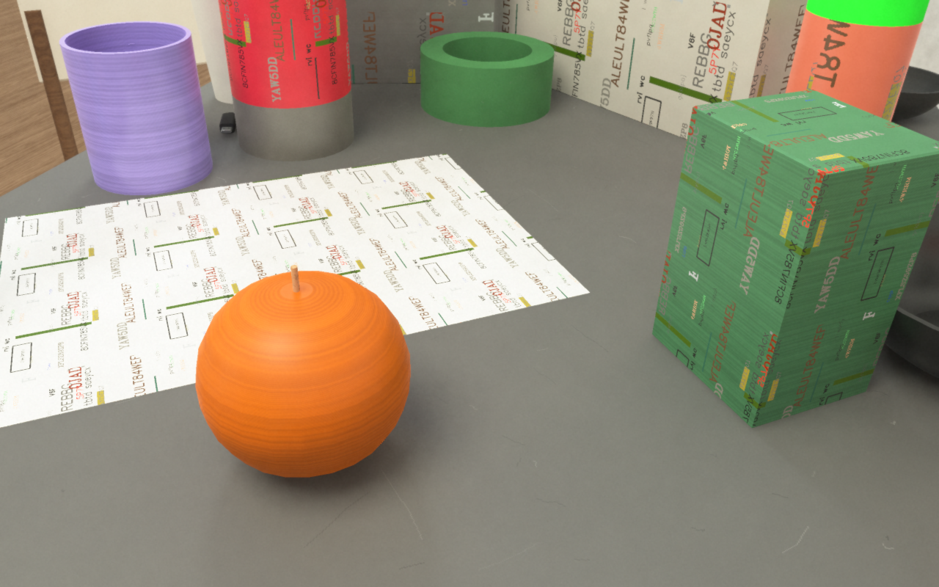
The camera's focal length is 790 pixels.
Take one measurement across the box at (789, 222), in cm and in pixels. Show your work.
True span ~ 14.0 cm
Opposite edges: (722, 400), (836, 99)
Span in pixels = sqrt((836 - 722)**2 + (400 - 99)**2) = 322 px
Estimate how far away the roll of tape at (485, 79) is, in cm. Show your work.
True span ~ 10.9 cm
Opposite edges: (420, 79), (552, 79)
Span in pixels = 552 - 420 = 132 px
Distance = focal length * true span / span in pixels = 790 * 10.9 / 132 = 65.2 cm
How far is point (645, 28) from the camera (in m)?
0.626
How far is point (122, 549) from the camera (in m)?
0.282
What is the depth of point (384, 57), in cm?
71.9
